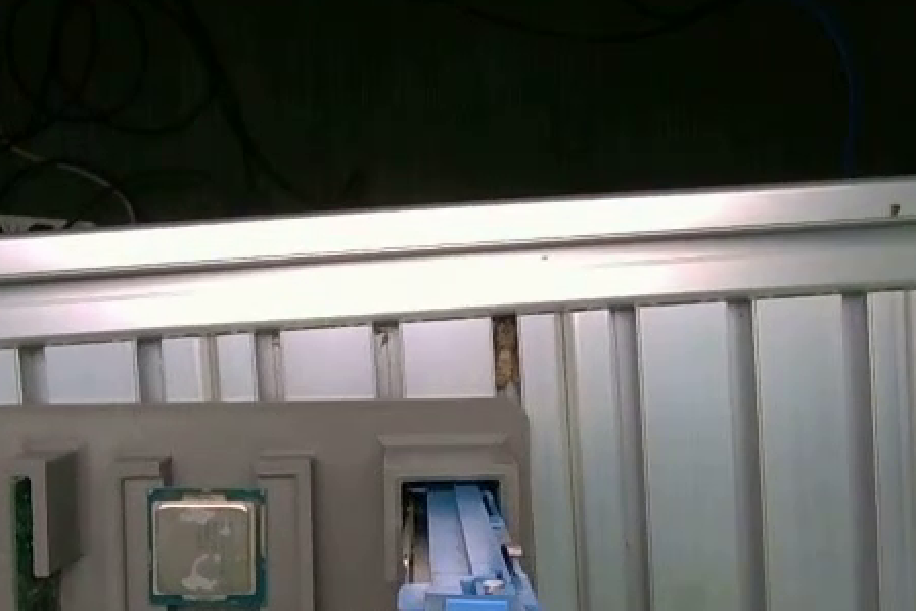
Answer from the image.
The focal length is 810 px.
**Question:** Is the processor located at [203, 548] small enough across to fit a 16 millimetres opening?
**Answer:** Nope

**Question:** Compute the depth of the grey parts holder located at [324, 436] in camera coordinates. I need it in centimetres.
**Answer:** 26.5 centimetres.

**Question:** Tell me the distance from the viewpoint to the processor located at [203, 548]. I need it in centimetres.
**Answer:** About 25.3 centimetres from the camera.

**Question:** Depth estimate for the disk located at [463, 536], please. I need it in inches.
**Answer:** 7.3 inches from the camera.

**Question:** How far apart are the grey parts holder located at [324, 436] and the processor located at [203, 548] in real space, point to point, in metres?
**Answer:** My estimate is 0.051 metres.

